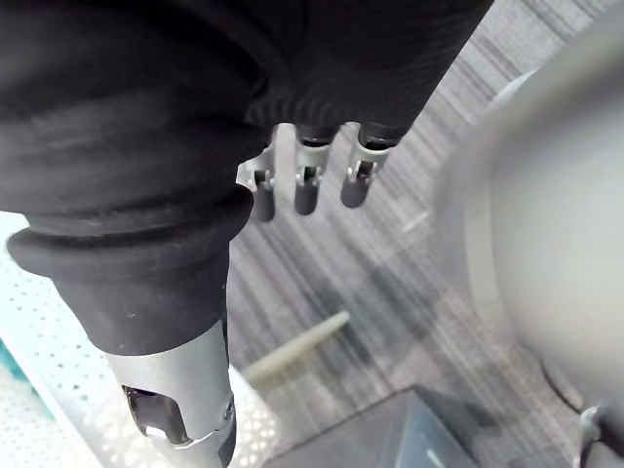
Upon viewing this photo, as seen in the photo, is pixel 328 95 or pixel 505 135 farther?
pixel 505 135

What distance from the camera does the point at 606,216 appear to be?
13.3cm

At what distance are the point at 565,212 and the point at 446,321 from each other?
57.0cm

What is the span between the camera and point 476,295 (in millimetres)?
199

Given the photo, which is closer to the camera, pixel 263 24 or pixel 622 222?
pixel 263 24

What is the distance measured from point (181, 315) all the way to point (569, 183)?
0.181m

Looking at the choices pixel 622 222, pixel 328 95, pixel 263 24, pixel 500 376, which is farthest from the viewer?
pixel 500 376

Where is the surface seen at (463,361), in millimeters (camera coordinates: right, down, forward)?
(346, 254, 639)

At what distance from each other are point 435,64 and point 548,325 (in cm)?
16.2

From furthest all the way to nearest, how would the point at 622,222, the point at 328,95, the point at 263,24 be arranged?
the point at 622,222, the point at 328,95, the point at 263,24

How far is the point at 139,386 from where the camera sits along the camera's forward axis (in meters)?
0.070

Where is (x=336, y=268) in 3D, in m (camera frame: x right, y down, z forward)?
(0.082, 0.061, 0.738)

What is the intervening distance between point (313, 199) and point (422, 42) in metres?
0.123

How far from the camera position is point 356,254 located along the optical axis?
0.723 m

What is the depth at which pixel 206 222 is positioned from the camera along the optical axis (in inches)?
2.26

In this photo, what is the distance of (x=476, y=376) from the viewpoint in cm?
62.5

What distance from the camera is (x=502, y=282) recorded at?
18.5 centimetres

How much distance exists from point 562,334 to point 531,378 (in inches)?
22.09

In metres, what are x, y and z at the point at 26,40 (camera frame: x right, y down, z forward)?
(-0.032, -0.024, 0.033)

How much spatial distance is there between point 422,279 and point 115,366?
2.227 feet

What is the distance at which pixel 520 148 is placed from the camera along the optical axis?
0.521 feet

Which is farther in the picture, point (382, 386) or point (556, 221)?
point (382, 386)

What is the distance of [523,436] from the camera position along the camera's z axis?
0.576 metres
